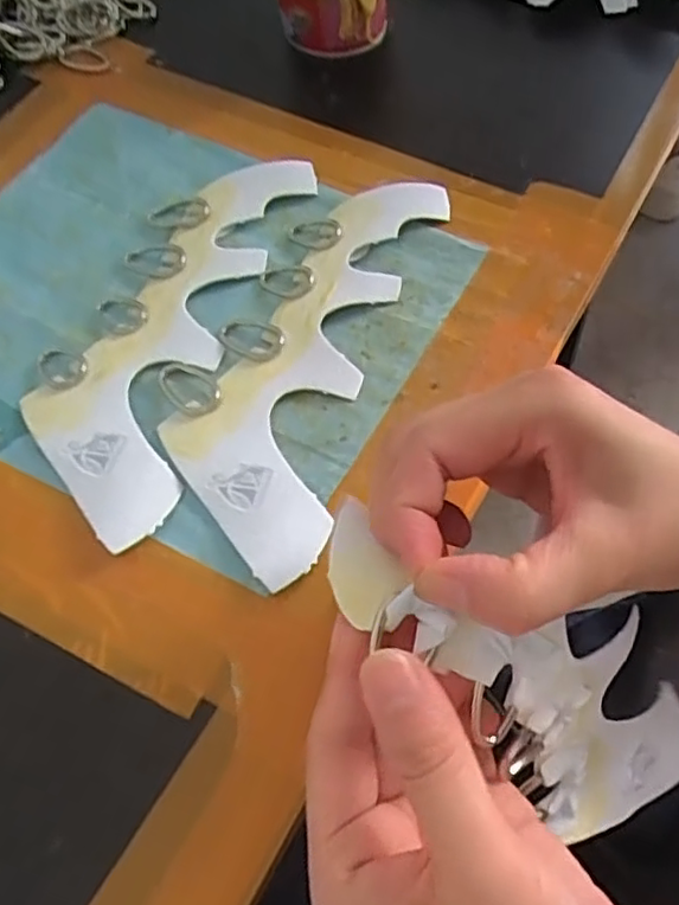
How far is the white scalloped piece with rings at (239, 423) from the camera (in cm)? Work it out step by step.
Opposite edges: (426, 181), (270, 593)
True span ≈ 20.2 cm
Apparent span = √((426 − 270)² + (593 − 181)²) = 441 px
Focal length ≈ 730 px
Distance from the camera = focal length × true span ÷ apparent span = 730 × 20.2 ÷ 441 = 33.4 cm
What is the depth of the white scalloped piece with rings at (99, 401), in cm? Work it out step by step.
Opposite edges: (316, 176), (58, 475)
True span ≈ 18.5 cm
Apparent span = √((316 − 58)² + (475 − 176)²) = 395 px
Distance from the camera = focal length × true span ÷ apparent span = 730 × 18.5 ÷ 395 = 34.2 cm
